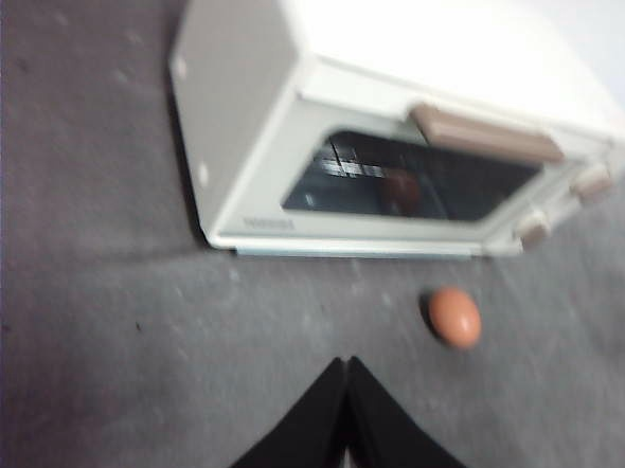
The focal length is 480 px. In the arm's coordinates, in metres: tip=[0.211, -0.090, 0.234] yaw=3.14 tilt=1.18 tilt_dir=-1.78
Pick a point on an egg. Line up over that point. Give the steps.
Egg: at (452, 311)
Going straight down, the gripper lands: below the picture
Error right in the picture ≈ 0.199 m
Error up in the picture ≈ 0.208 m
Picture right, in the arm's axes = (cos(yaw), sin(yaw)) = (cos(3.14), sin(3.14)) = (-1.000, 0.002)
Picture up, in the arm's axes = (-sin(yaw), cos(yaw)) = (-0.002, -1.000)
Move = error right × picture right + error up × picture up = 0.199 × (-1.000, 0.002) + 0.208 × (-0.002, -1.000) = (-0.199, -0.208) m
New position = tip + move = (0.211, -0.090) + (-0.199, -0.208) = (0.012, -0.298) m
Distance to move = √((-0.199)² + (-0.208)²) = 0.288 m
Already lined up (within 0.02 m)? 0.288 ≥ 0.02, so no
